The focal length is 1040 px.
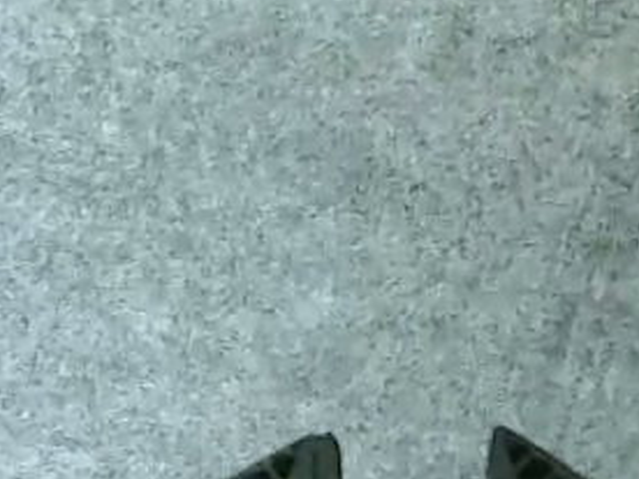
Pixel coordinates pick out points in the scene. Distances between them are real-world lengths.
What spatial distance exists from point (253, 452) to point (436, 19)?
12.9cm

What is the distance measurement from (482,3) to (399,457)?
125 millimetres

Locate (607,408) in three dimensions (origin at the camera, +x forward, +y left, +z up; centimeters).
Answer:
(27.0, -7.6, -4.5)

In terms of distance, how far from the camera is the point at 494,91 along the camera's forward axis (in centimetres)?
28.2

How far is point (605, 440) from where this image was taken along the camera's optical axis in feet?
0.884

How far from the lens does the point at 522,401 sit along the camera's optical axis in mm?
275

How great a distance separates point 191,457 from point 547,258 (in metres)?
0.113

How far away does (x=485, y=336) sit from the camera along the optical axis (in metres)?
0.278

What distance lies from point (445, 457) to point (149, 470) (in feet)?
0.273

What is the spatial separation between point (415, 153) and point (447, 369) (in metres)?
0.059

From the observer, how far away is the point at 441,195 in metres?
0.283

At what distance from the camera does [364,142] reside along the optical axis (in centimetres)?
28.8

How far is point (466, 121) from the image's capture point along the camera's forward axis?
28.3 centimetres

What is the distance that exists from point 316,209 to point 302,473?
0.170m

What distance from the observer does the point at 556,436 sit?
27.2cm

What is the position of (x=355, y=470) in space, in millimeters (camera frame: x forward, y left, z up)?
(282, -10, -63)

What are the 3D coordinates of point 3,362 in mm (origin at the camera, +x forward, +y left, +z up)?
(304, 90, -35)

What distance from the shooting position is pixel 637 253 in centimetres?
27.2
